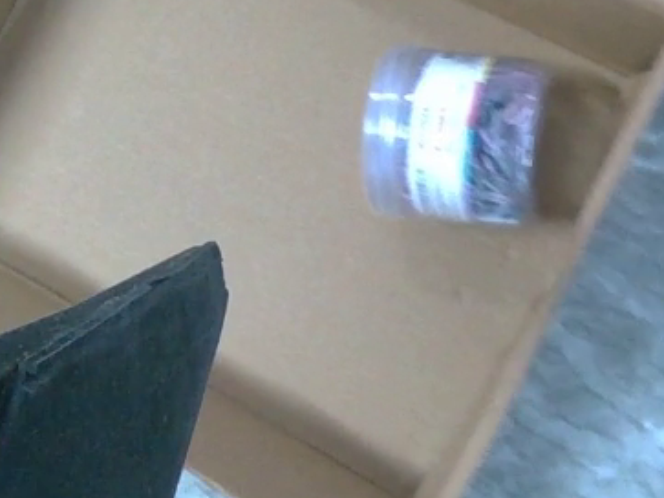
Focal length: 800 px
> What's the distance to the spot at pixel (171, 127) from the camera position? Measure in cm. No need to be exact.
~33 cm.
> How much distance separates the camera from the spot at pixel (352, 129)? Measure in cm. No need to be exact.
~31 cm.
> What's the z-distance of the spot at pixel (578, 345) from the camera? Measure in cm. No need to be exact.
~29 cm.
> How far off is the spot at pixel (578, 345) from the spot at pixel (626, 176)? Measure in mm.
~65 mm.
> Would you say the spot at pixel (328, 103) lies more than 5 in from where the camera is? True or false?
True.
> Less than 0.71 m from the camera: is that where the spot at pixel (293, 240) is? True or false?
True.
